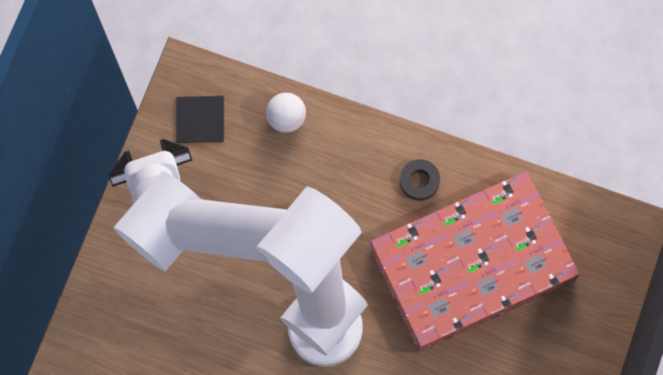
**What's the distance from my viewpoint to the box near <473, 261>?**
2.59 metres

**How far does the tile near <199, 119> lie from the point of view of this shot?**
2.71 metres

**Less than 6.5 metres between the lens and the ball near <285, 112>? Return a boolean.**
true

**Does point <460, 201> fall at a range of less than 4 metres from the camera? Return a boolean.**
true

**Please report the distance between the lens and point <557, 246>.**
2.59 metres

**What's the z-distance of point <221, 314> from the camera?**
2.63 metres

